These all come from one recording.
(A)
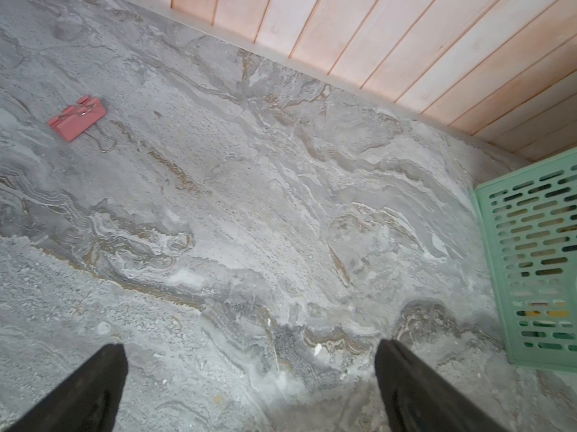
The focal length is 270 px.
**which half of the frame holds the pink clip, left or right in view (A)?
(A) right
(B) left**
B

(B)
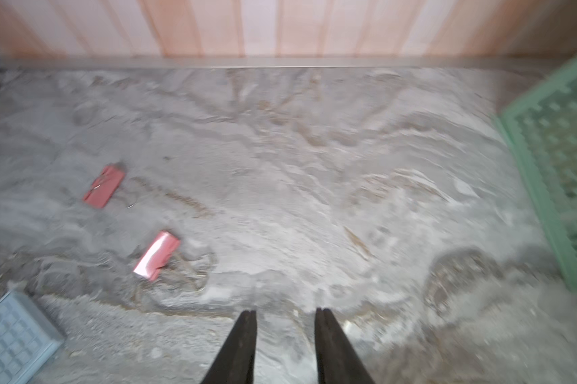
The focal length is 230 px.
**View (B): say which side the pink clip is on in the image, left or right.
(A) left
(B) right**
A

